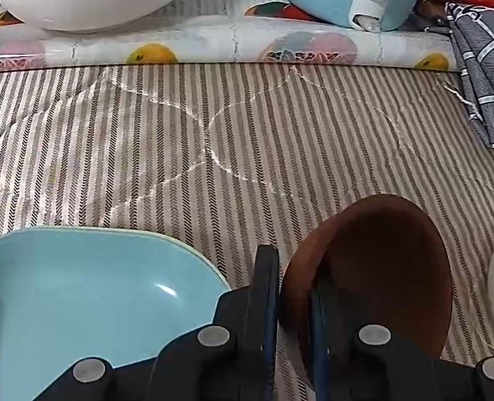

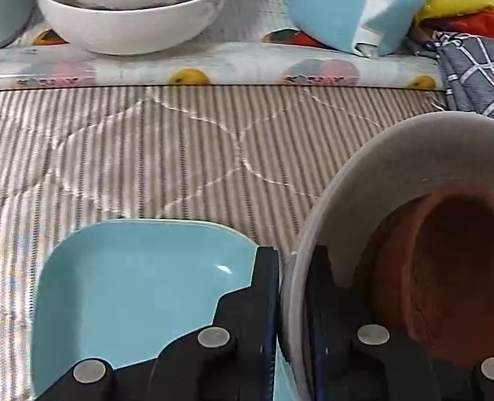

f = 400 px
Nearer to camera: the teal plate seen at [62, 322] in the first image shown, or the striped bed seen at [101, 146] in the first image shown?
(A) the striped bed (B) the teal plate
(B) the teal plate
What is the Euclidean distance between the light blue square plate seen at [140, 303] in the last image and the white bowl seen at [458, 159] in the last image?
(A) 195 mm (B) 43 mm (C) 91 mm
(A) 195 mm
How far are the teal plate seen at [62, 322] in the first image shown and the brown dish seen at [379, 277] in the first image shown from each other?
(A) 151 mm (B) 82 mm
(A) 151 mm
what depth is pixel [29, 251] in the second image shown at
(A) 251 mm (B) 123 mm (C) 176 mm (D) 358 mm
(A) 251 mm
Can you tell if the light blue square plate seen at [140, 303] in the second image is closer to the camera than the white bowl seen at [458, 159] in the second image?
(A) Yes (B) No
(B) No
